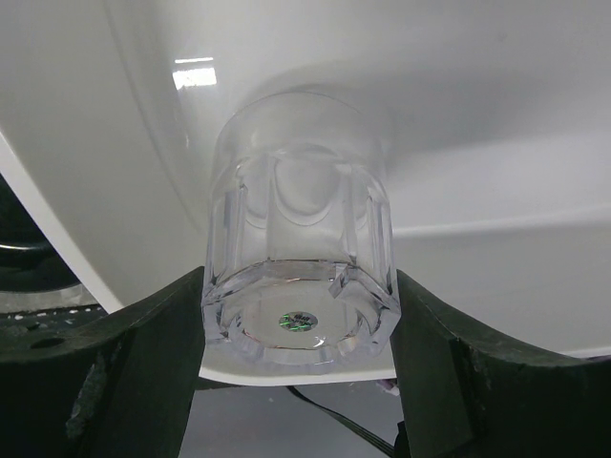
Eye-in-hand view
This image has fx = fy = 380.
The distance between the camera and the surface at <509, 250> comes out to 237 millimetres.
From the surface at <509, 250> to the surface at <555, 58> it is 114 millimetres.
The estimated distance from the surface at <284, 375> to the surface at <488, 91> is 170 millimetres.
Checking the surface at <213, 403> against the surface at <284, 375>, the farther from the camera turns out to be the surface at <213, 403>.
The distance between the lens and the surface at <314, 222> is 111 millimetres.
